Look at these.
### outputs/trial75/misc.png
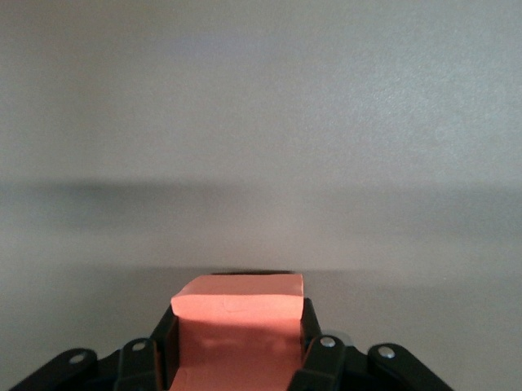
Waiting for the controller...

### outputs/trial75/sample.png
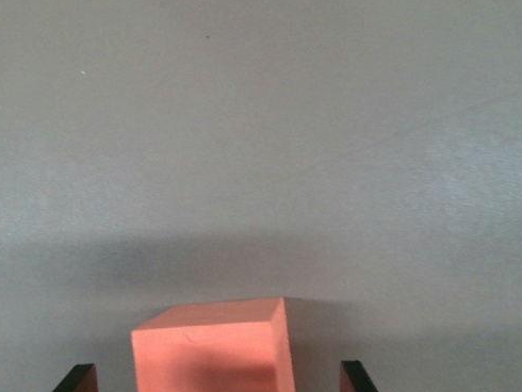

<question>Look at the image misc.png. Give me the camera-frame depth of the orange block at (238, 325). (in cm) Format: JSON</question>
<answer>{"result_cm": 13.7}</answer>
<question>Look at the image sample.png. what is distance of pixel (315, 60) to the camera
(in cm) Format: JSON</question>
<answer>{"result_cm": 22.9}</answer>
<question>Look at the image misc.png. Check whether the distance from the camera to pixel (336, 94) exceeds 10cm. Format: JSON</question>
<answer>{"result": true}</answer>
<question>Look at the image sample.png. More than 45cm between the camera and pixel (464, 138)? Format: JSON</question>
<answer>{"result": false}</answer>
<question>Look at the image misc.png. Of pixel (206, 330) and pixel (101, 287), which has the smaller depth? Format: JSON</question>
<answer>{"result": "pixel (206, 330)"}</answer>
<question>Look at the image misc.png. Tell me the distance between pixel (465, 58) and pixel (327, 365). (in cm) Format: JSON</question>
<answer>{"result_cm": 17.2}</answer>
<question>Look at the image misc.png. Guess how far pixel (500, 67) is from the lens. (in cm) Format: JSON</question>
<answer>{"result_cm": 17.0}</answer>
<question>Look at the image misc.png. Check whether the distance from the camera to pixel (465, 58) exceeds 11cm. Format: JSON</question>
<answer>{"result": true}</answer>
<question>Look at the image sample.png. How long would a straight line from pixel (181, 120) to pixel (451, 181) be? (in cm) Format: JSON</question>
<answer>{"result_cm": 15.0}</answer>
